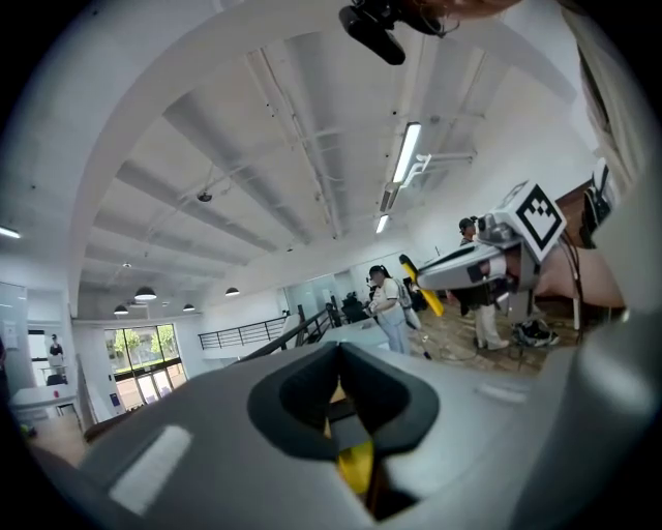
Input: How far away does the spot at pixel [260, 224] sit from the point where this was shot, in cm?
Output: 424.2
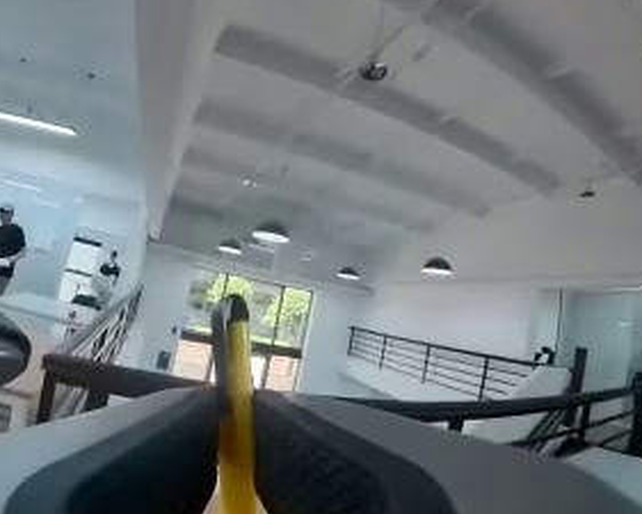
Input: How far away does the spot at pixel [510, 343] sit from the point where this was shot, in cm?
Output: 598.3
